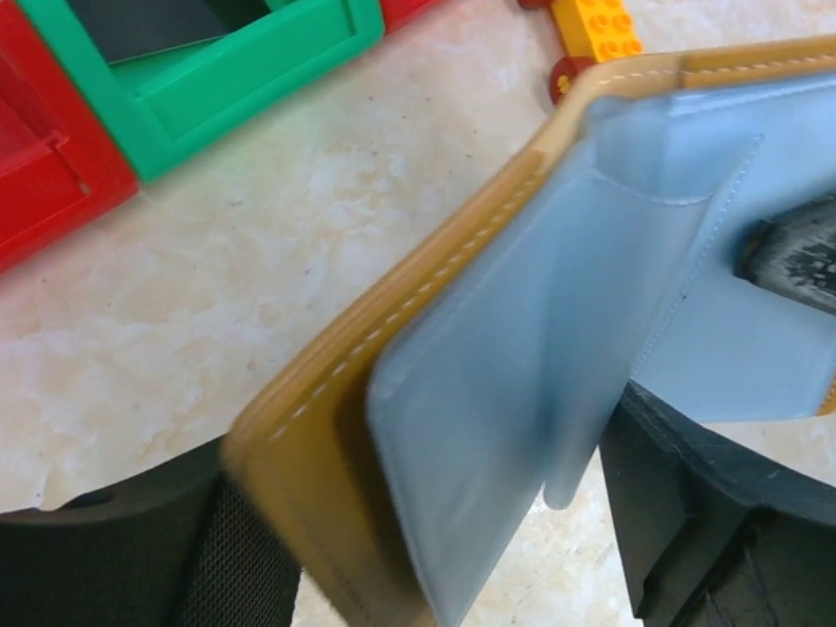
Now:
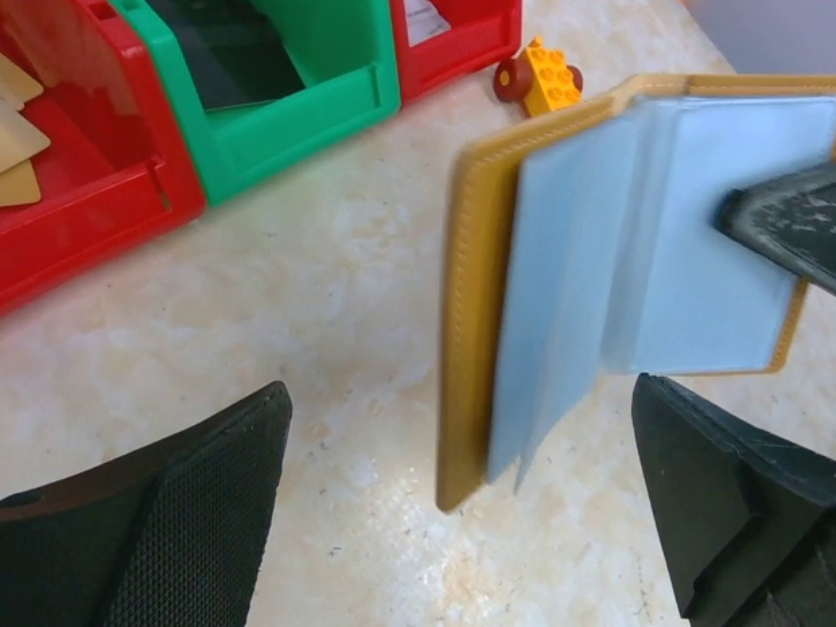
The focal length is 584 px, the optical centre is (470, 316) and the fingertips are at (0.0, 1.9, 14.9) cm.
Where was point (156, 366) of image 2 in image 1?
[104, 371]
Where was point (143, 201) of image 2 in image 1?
[53, 185]
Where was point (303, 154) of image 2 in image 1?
[264, 103]
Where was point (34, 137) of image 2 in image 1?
out of view
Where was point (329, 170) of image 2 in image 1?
[306, 116]
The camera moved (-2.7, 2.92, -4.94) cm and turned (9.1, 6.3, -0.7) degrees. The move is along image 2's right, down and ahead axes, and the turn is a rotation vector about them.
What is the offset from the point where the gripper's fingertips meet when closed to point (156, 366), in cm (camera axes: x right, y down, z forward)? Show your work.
Same point in image 1: (104, 371)
Lens distortion: small
Corrected for the turn = (104, 371) rotated by (-9.1, -6.3, 0.7) degrees = (-7, 470)
Shift in x = -7 - 156 = -163 px
Pixels from centre = -7 - 470 = -477 px
Depth = (focal length * move right - pixels from centre * move ahead) / shift = (584 * (-2.7) - (-477) * (-4.94)) / (-163) = (-1576.8 - 2356.38) / (-163) = -3933.18 / (-163) = 24.1 cm
Right of the camera = (x - centre x) * depth / focal length = (156 - 470) * 24.1 / 584 = -13.0 cm
Down from the camera = (y - centre y) * depth / focal length = (366 - 316) * 24.1 / 584 = 2.1 cm
Offset = (right, down, depth) - fingertips = (-13.0, 2.1, 24.1) - (0.0, 1.9, 14.9) = (-13.0, 0.2, 9.2) cm
Is that point where the fingertips would close? no
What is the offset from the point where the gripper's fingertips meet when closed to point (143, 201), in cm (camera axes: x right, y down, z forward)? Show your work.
Same point in image 1: (53, 185)
Lens distortion: small
Corrected for the turn = (53, 185) rotated by (-9.1, -6.3, 0.7) degrees = (-39, 267)
Shift in x = -39 - 143 = -182 px
Pixels from centre = -39 - 470 = -509 px
Depth = (focal length * move right - pixels from centre * move ahead) / shift = (584 * (-2.7) - (-509) * (-4.94)) / (-182) = (-1576.8 - 2514.46) / (-182) = -4091.26 / (-182) = 22.5 cm
Right of the camera = (x - centre x) * depth / focal length = (143 - 470) * 22.5 / 584 = -12.6 cm
Down from the camera = (y - centre y) * depth / focal length = (201 - 316) * 22.5 / 584 = -4.4 cm
Offset = (right, down, depth) - fingertips = (-12.6, -4.4, 22.5) - (0.0, 1.9, 14.9) = (-12.6, -6.3, 7.6) cm
Is that point where the fingertips would close? no
